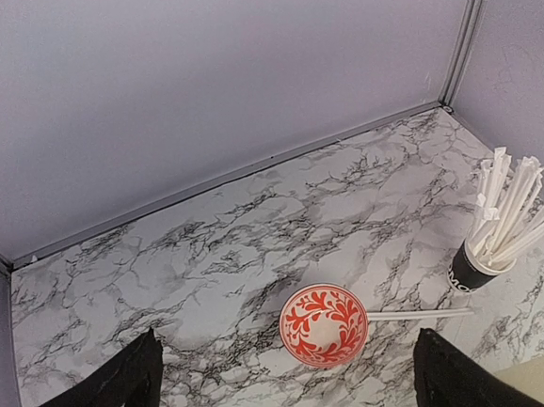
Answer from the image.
(1) from the fingertips, is the cup near (468, 274) under 17 centimeters away
True or false?
Solution: false
